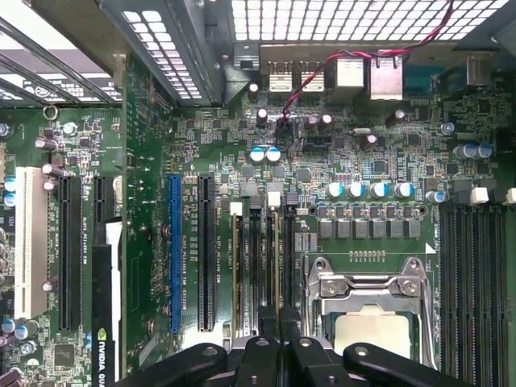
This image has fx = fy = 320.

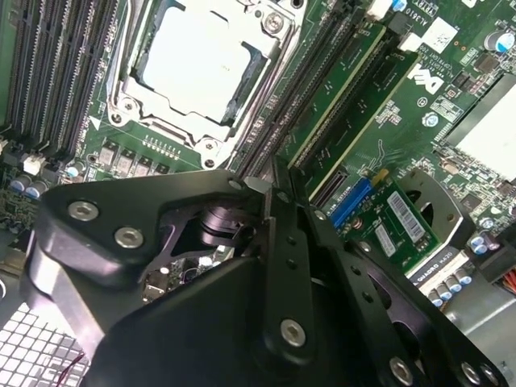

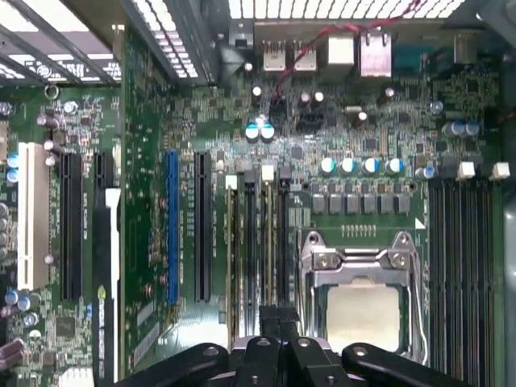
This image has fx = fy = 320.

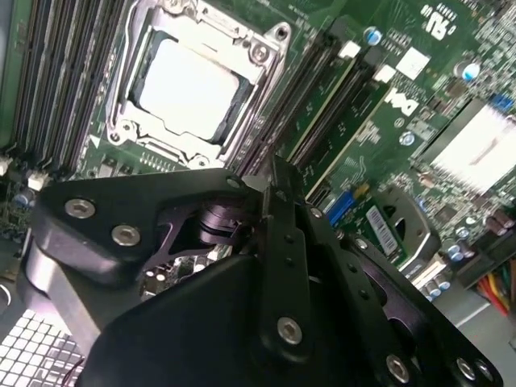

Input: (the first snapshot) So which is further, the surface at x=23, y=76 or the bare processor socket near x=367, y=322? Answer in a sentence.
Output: Of the surface at x=23, y=76 and the bare processor socket near x=367, y=322, the camera is farther from the bare processor socket near x=367, y=322.
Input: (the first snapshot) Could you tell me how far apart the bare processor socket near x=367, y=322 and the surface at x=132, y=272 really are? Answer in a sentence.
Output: A string stretched from the bare processor socket near x=367, y=322 to the surface at x=132, y=272 would measure 0.133 meters.
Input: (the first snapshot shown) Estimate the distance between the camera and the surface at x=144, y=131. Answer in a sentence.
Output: The distance between the lens and the surface at x=144, y=131 is 0.139 meters.
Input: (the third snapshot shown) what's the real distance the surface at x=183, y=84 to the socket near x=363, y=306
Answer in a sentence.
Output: The estimated distance from the socket near x=363, y=306 to the surface at x=183, y=84 is 0.173 meters.
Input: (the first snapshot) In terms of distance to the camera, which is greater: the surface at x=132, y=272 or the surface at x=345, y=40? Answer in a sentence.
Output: As for the surface at x=132, y=272 and the surface at x=345, y=40, the farther away is the surface at x=345, y=40.
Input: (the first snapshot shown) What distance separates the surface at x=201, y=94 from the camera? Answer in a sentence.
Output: Along the camera's viewing axis, the surface at x=201, y=94 is 0.175 meters out.
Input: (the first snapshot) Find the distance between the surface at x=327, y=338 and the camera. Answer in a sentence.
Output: The camera is separated from the surface at x=327, y=338 by 0.185 meters.
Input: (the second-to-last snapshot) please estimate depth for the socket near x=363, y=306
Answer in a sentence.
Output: The scene depth at the socket near x=363, y=306 is 0.189 meters.
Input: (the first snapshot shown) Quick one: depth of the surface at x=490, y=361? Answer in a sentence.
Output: The distance from the camera to the surface at x=490, y=361 is 0.187 meters.
